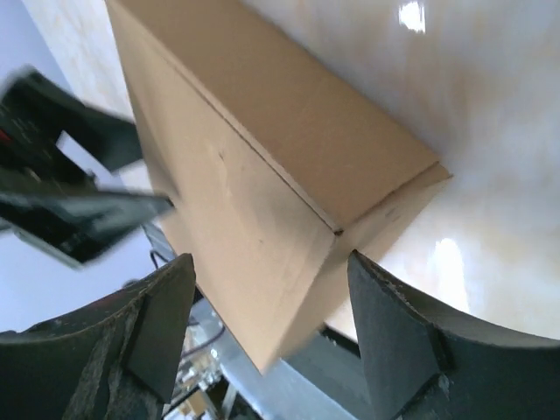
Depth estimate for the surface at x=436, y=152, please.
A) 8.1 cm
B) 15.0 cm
B
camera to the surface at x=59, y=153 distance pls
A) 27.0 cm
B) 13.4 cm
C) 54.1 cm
A
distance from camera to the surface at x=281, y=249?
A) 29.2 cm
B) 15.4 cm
B
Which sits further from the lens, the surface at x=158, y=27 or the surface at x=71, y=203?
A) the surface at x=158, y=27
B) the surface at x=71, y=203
B
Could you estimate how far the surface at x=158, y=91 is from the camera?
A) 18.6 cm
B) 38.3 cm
A
